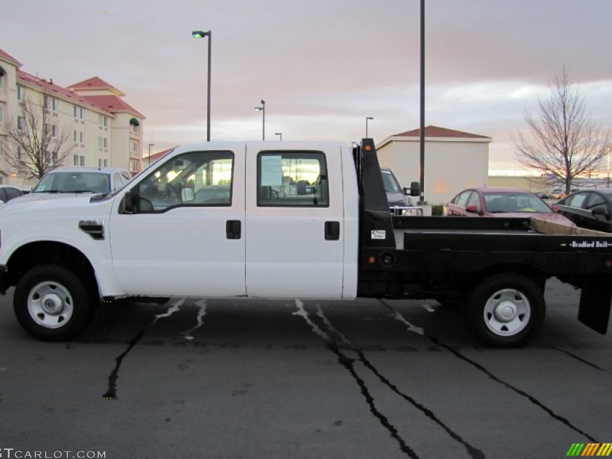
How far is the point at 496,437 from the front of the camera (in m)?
3.59

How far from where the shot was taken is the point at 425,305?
745 centimetres

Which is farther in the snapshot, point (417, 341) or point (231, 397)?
point (417, 341)

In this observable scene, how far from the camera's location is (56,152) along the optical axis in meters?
38.4

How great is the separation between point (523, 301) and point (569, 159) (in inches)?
868

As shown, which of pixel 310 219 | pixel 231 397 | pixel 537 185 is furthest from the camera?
pixel 537 185

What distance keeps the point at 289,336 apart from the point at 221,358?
39.7 inches

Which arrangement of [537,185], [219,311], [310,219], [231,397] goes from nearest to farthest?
[231,397], [310,219], [219,311], [537,185]

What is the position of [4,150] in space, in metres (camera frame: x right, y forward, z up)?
(-25.74, 44.56, 6.73)

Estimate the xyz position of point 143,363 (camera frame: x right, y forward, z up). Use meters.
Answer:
(-1.53, 4.92, -1.26)

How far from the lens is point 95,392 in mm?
4247

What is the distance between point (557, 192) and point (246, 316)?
28429mm

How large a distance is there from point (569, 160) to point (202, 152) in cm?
2355

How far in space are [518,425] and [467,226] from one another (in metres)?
3.58

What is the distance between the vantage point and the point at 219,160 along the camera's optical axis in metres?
5.27

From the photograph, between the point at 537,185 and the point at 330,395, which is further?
the point at 537,185

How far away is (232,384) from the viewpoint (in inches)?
176

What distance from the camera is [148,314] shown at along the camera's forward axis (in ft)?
22.2

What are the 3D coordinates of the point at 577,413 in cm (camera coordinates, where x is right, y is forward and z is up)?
(207, 401, -140)

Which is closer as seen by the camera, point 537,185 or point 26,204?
point 26,204

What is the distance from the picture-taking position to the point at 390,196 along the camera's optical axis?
11.1 metres

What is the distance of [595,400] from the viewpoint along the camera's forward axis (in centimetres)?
426

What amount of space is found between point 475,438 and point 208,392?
2.08m
